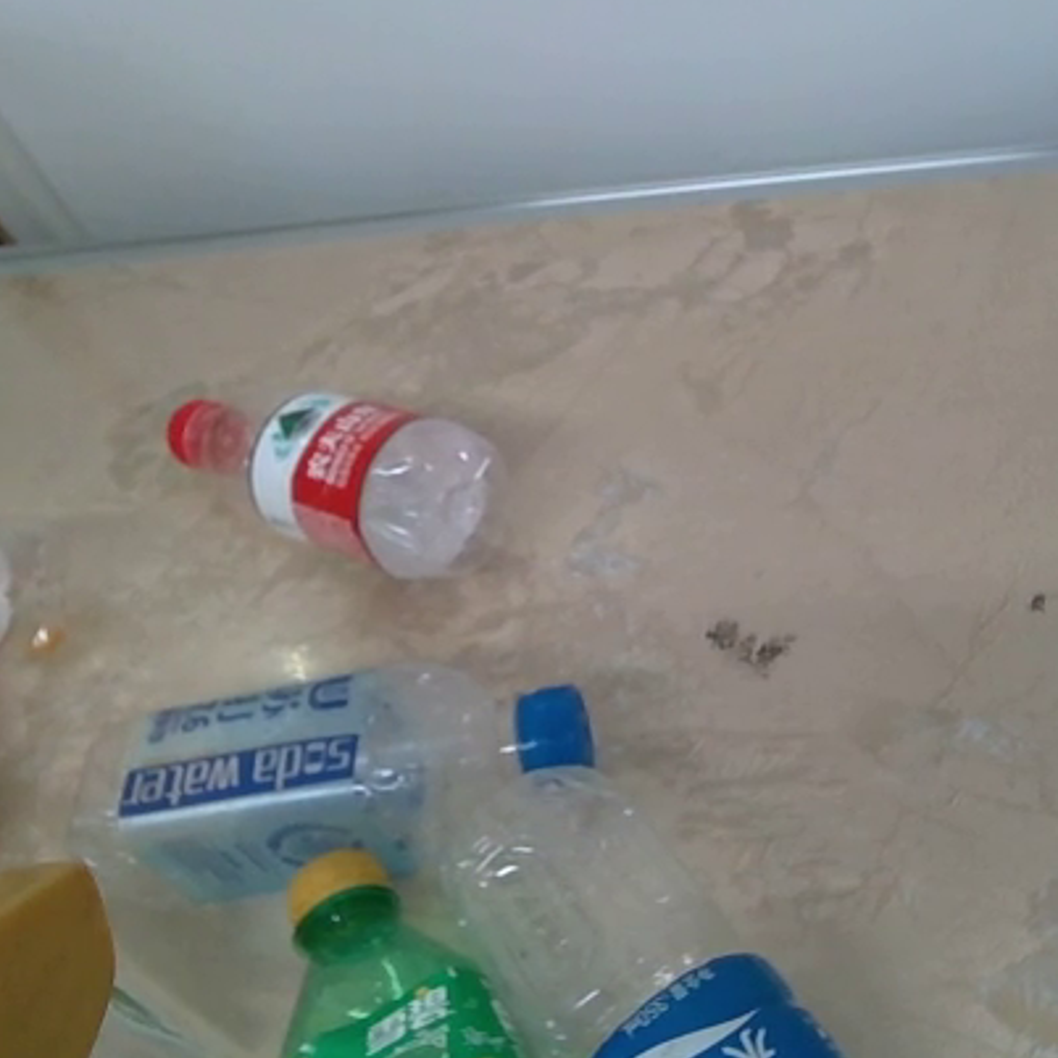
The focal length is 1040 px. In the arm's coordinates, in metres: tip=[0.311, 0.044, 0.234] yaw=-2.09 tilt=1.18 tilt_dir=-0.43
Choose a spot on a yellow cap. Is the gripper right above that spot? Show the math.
Yellow cap: at (346, 869)
Going straight down, the gripper lands: below the picture
Gap right in the picture ~ -0.125 m
Gap up in the picture ~ 0.089 m
Picture right, in the arm's axes = (cos(yaw), sin(yaw)) = (cos(-2.09), sin(-2.09)) = (-0.496, -0.868)
Picture up, in the arm's axes = (-sin(yaw), cos(yaw)) = (0.868, -0.496)
Move = gap right * picture right + gap up * picture up = -0.125 * (-0.496, -0.868) + 0.089 * (0.868, -0.496) = (0.139, 0.064) m
Goal = tip + move = (0.311, 0.044) + (0.139, 0.064) = (0.450, 0.108) m
Distance to move = sqrt(0.139**2 + 0.064**2) = 0.153 m
Lined up (within 0.02 m)? 0.153 >= 0.02, so no
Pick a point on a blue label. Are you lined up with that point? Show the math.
Blue label: at (298, 764)
Going straight down, the gripper lands: below the picture
Gap right in the picture ~ -0.134 m
Gap up in the picture ~ 0.113 m
Picture right, in the arm's axes = (cos(yaw), sin(yaw)) = (cos(-2.09), sin(-2.09)) = (-0.496, -0.868)
Picture up, in the arm's axes = (-sin(yaw), cos(yaw)) = (0.868, -0.496)
Move = gap right * picture right + gap up * picture up = -0.134 * (-0.496, -0.868) + 0.113 * (0.868, -0.496) = (0.165, 0.060) m
Goal = tip + move = (0.311, 0.044) + (0.165, 0.060) = (0.476, 0.104) m
Distance to move = sqrt(0.165**2 + 0.060**2) = 0.176 m
Lined up (within 0.02 m)? 0.176 >= 0.02, so no
